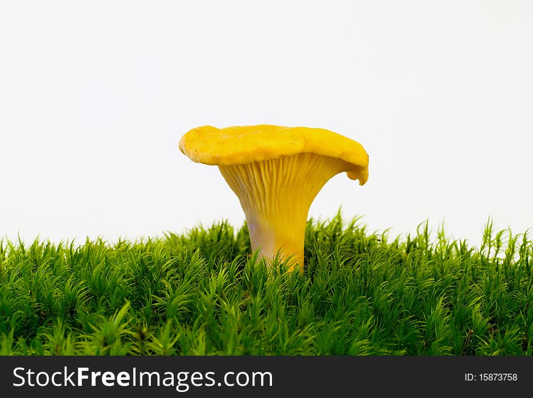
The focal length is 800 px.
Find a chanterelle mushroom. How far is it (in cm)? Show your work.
Location: (275, 175)
Opposite edges: (179, 146), (363, 183)
Apparent size = √((363 − 179)² + (183 − 146)²) = 188 px
Physical size ≈ 5.5 cm
Depth = focal length × physical size / apparent size = 800 × 5.5 / 188 = 23.4 cm
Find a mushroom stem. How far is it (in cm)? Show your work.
Location: (280, 200)
Opposite edges: (261, 254), (298, 154)
Apparent size = √((298 − 261)² + (254 − 154)²) = 107 px
Physical size ≈ 3.2 cm
Depth = focal length × physical size / apparent size = 800 × 3.2 / 107 = 23.9 cm
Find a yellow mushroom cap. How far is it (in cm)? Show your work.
Location: (272, 146)
Opposite edges: (179, 141), (366, 154)
Apparent size = √((366 − 179)² + (154 − 141)²) = 187 px
Physical size ≈ 5.1 cm
Depth = focal length × physical size / apparent size = 800 × 5.1 / 187 = 21.8 cm
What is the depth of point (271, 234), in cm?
24.5
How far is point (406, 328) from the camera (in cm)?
21.1
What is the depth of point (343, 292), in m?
0.22
